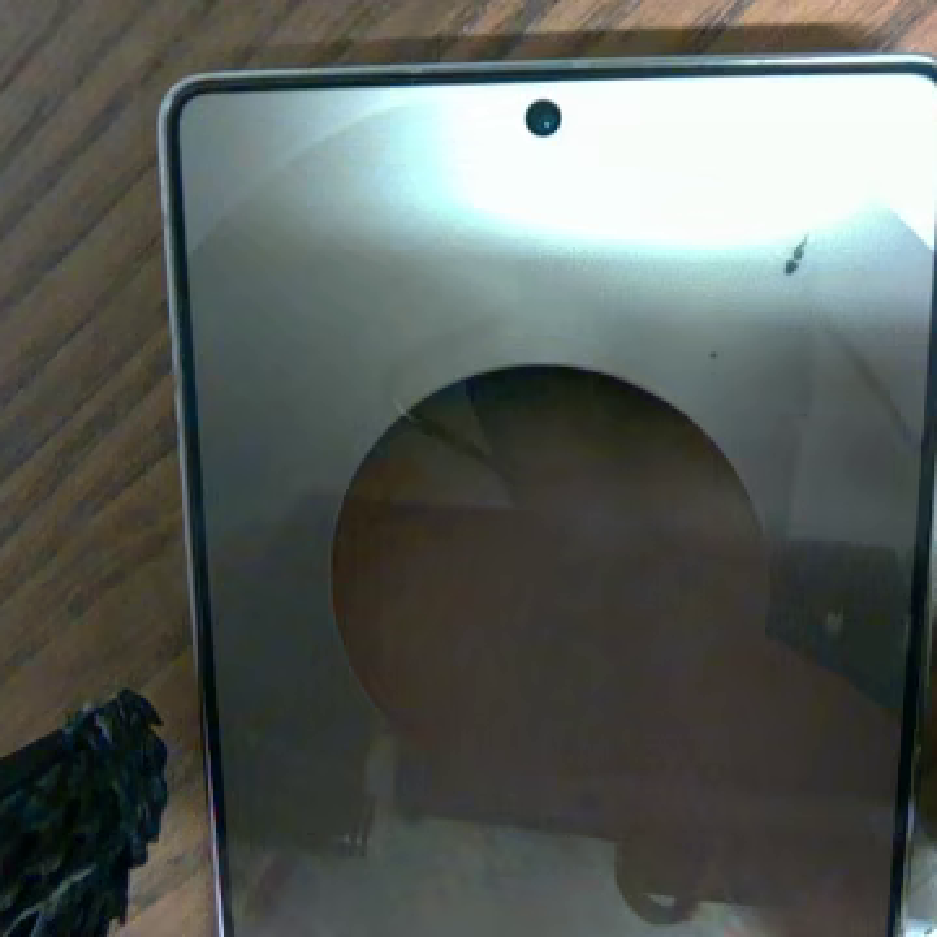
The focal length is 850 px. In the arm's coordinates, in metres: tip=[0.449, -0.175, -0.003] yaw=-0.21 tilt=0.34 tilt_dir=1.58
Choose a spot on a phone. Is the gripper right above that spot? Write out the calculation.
Phone: at (558, 847)
Spot straight below the gripper: (555, 769)
Offset right in the image ≈ 0.001 m
Offset up in the image ≈ -0.008 m
Image right, in the arm's axes = (cos(yaw), sin(yaw)) = (cos(-0.21), sin(-0.21)) = (0.978, -0.208)
Image up, in the arm's axes = (-sin(yaw), cos(yaw)) = (0.208, 0.978)
Move = offset right × image right + offset up × image up = 0.001 × (0.978, -0.208) + (-0.008) × (0.208, 0.978) = (-0.001, -0.008) m
New position = tip + move = (0.449, -0.175) + (-0.001, -0.008) = (0.448, -0.183) m
Distance to move = √((-0.001)² + (-0.008)²) = 0.008 m
Lined up (within 0.02 m)? 0.008 < 0.02, so yes
